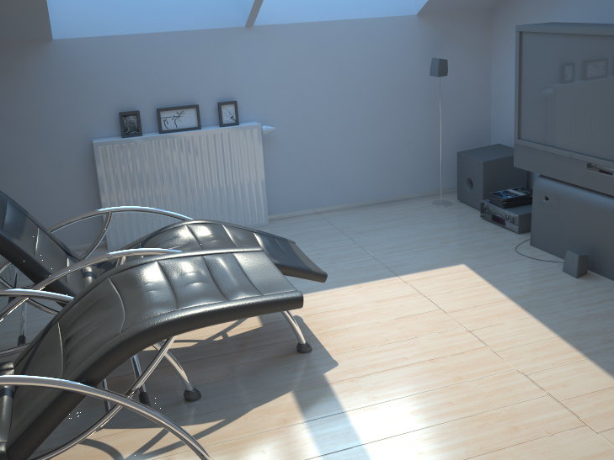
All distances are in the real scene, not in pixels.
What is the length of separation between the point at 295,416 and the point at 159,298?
86 cm

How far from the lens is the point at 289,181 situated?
5861 mm

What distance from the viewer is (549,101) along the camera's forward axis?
464 centimetres

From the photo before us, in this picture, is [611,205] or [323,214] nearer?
[611,205]

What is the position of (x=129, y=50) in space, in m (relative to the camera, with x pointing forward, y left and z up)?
(5.22, 1.24, 1.26)

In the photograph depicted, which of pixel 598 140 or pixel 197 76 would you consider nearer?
pixel 598 140

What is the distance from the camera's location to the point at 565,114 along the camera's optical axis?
453cm

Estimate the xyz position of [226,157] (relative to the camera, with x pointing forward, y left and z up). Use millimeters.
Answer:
(5521, 589, 536)

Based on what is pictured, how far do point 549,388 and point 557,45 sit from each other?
224 centimetres

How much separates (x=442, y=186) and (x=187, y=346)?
314cm

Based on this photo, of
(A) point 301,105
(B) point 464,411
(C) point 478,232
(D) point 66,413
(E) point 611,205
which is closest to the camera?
(D) point 66,413

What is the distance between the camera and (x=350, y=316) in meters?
4.11

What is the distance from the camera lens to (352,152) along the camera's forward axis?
5964 mm

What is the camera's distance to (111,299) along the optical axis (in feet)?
9.50

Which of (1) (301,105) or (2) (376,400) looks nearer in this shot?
(2) (376,400)

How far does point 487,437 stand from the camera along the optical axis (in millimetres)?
2965

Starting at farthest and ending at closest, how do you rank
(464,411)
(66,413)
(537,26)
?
1. (537,26)
2. (464,411)
3. (66,413)

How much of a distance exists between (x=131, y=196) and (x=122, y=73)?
2.85 feet

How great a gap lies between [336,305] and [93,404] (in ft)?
4.76

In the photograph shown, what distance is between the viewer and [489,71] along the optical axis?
242 inches

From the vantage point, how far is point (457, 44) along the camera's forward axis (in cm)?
599

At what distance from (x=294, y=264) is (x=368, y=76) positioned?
2566 mm

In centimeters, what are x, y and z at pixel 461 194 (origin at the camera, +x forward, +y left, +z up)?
(604, -126, 29)
